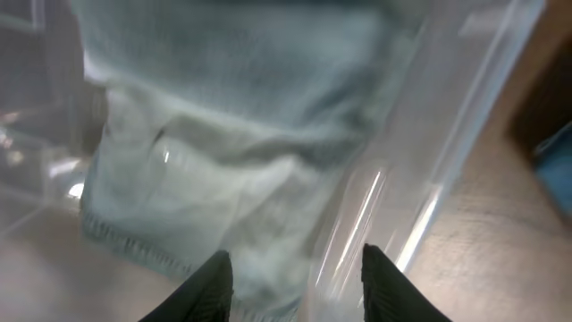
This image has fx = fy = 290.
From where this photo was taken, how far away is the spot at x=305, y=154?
roughly 23.9 centimeters
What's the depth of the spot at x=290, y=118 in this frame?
roughly 22.9 centimeters
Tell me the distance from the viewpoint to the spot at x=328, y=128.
roughly 23.2 centimeters
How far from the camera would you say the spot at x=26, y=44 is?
roughly 25.6 centimeters
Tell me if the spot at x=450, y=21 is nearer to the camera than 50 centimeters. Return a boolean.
true
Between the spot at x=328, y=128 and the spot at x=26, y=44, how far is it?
roughly 27.7 centimeters
